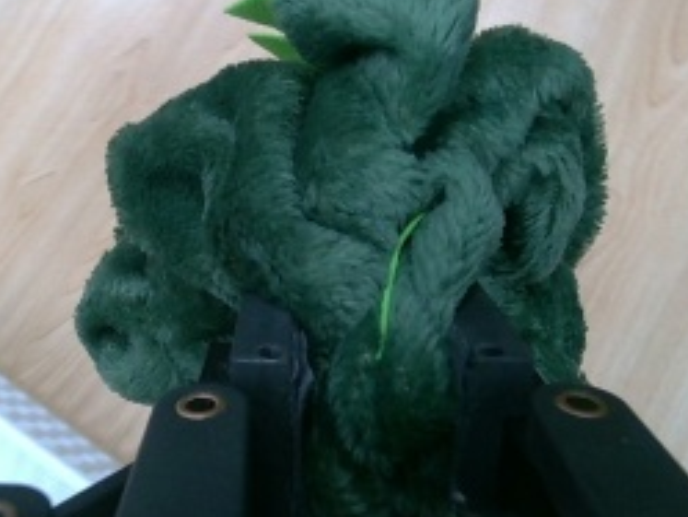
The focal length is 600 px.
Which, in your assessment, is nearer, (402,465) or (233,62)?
(402,465)

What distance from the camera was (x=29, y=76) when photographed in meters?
0.355

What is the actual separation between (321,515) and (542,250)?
0.054 metres

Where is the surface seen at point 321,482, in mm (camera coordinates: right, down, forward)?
(-3, 31, 81)

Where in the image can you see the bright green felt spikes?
[261,9]

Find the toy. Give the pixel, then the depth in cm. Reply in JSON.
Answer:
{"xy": [357, 205], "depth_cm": 7.7}

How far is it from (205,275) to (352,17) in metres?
0.042

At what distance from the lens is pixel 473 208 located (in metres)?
0.081

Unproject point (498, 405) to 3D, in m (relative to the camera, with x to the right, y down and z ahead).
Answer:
(0.019, 0.018, 0.077)

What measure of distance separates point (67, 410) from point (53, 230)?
0.332 feet

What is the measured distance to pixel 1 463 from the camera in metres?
0.295

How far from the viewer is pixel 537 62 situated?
0.091 meters

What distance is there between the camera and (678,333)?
297mm

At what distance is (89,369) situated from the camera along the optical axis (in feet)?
1.009

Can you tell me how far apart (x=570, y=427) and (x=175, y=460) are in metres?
0.043

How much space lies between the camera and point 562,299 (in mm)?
116

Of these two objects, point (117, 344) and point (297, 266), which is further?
point (117, 344)

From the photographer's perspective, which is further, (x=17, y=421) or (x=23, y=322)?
(x=23, y=322)

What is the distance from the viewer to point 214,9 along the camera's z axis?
358mm
